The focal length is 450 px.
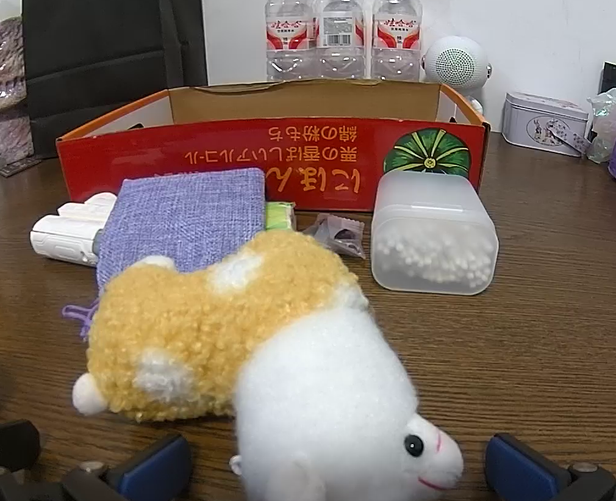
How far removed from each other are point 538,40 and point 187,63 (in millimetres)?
478

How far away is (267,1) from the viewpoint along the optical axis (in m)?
0.573

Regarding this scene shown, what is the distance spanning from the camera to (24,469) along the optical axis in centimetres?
13.6

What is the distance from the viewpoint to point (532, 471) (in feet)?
0.298

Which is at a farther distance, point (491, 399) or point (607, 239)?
point (607, 239)

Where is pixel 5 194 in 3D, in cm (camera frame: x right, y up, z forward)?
(-38.1, 8.8, 48.1)

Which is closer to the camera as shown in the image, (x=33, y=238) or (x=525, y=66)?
(x=33, y=238)

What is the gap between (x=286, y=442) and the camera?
0.106 meters

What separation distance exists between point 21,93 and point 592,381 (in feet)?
2.557

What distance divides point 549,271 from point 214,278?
210 mm

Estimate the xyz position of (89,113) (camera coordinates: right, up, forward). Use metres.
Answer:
(-0.303, 0.202, 0.565)

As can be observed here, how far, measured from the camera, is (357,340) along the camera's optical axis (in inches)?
5.18

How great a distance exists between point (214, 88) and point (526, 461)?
52.3 centimetres

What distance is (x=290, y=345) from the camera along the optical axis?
5.17 inches

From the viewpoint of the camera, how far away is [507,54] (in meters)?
0.546

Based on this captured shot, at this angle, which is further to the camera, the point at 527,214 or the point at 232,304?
the point at 527,214

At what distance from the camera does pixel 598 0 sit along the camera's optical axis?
46.9 centimetres
